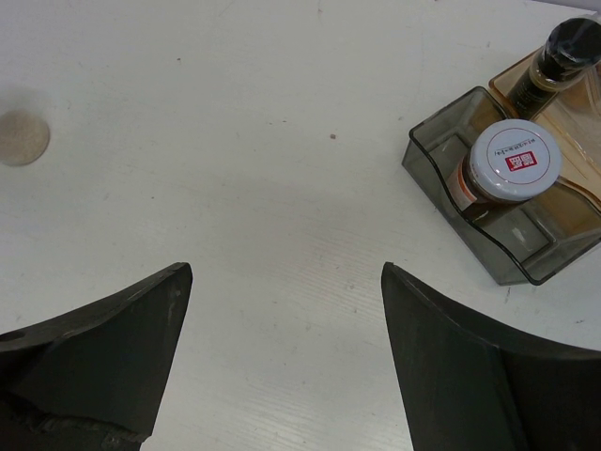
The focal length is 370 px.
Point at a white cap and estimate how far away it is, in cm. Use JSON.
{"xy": [516, 155], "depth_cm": 26.6}
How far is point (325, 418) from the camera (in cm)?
32.7
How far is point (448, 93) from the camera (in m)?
0.39
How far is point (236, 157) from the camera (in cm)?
39.4
